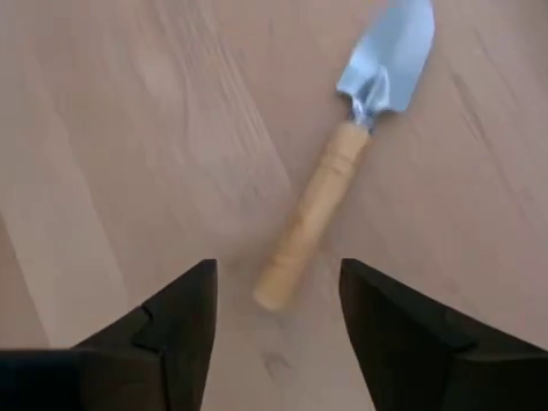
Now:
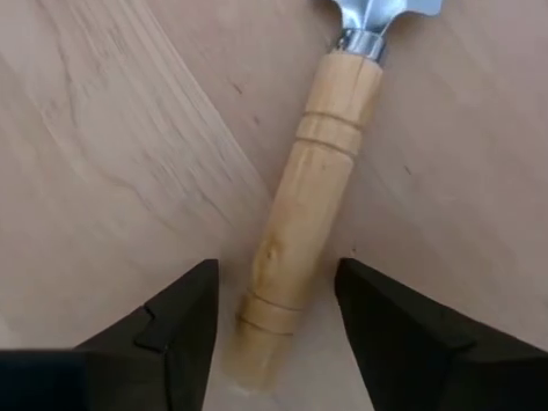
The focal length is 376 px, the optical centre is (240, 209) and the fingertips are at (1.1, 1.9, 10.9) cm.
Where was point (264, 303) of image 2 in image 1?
[286, 256]
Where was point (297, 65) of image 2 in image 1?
[322, 125]
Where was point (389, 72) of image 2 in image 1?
[375, 140]
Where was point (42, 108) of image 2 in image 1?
[170, 128]
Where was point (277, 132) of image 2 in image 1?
[305, 159]
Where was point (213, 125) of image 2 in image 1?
[269, 149]
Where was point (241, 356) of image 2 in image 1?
[271, 280]
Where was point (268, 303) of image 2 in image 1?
[289, 254]
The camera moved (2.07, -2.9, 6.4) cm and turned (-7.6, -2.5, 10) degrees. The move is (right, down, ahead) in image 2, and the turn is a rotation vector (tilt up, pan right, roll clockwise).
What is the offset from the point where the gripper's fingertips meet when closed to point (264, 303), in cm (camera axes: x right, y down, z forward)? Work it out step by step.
In image 1: (286, 256)
Lens distortion: small
With the camera's turn undone = (286, 256) rotated by (7.6, 2.5, -10) degrees = (305, 196)
Shift in y = 196 - 303 = -107 px
Pixels from centre = 196 - 209 = -13 px
Depth = (focal length · move down - pixels from centre · move ahead) / shift = (376 · (-2.9) - (-13) · 6.4) / (-107) = (-1090.4 - (-83.2)) / (-107) = -1007.2 / (-107) = 9.4 cm
Right of the camera = (x - centre x) · depth / focal length = (264 - 240) · 9.4 / 376 = 0.6 cm
Down from the camera = (y - centre y) · depth / focal length = (303 - 209) · 9.4 / 376 = 2.4 cm
From the fingertips = (right, down, depth) - fingertips = (0.6, 2.4, 9.4) - (1.1, 1.9, 10.9) = (-0.5, 0.5, -1.5) cm
Between the fingers? yes
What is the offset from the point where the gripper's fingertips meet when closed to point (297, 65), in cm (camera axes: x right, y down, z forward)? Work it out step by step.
In image 1: (322, 125)
Lens distortion: small
With the camera's turn undone = (322, 125) rotated by (7.6, 2.5, -10) degrees = (322, 54)
Shift in x = 322 - 297 = 25 px
Pixels from centre = 322 - 240 = 82 px
Depth = (focal length · move right - pixels from centre · move ahead) / shift = (376 · 2.07 - 82 · 6.4) / 25 = (778.32 - 524.8) / 25 = 253.52 / 25 = 10.1 cm
Right of the camera = (x - centre x) · depth / focal length = (297 - 240) · 10.1 / 376 = 1.5 cm
Down from the camera = (y - centre y) · depth / focal length = (65 - 209) · 10.1 / 376 = -3.9 cm
From the fingertips = (right, down, depth) - fingertips = (1.5, -3.9, 10.1) - (1.1, 1.9, 10.9) = (0.4, -5.8, -0.8) cm
Between the fingers? no
